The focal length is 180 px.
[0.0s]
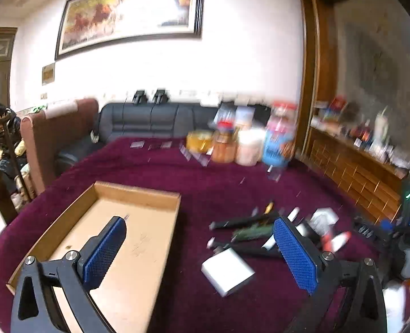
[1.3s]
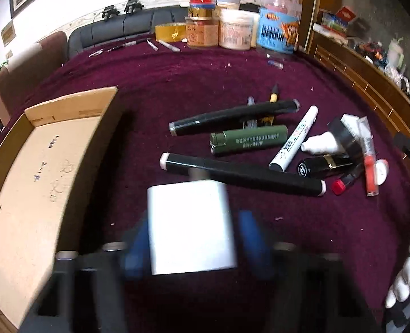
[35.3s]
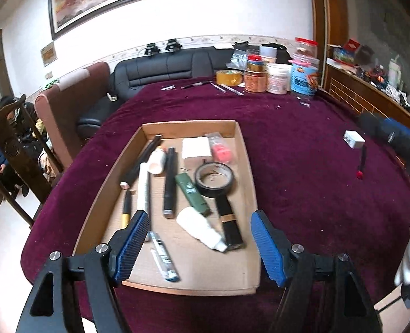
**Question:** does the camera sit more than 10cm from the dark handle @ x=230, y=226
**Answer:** yep

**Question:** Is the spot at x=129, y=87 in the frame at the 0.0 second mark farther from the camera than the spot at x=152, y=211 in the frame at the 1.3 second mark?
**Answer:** yep

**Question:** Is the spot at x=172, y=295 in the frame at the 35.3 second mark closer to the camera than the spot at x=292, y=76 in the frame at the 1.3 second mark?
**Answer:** yep

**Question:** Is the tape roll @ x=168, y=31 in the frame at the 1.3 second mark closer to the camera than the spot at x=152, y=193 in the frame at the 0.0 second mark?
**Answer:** nope

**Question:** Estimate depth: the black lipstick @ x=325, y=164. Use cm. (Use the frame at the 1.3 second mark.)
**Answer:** 13.7

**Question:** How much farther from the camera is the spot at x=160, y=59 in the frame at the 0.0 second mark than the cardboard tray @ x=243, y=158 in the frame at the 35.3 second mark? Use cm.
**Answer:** 120.5

